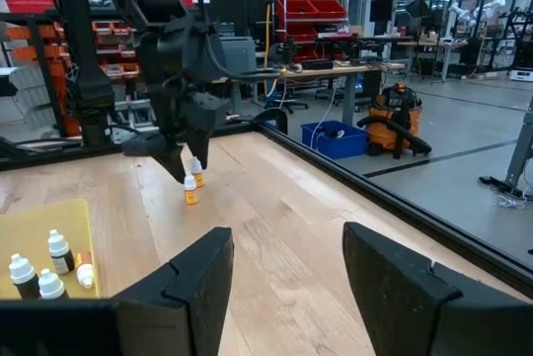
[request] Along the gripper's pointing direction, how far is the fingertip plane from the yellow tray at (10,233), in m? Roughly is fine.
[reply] ~0.19 m
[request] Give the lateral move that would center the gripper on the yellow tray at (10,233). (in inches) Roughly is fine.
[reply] Left 10 in
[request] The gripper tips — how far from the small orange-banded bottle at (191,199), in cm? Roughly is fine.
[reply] ~37 cm
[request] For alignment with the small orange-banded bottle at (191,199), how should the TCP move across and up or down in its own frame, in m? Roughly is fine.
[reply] Left 0.11 m, down 0.14 m
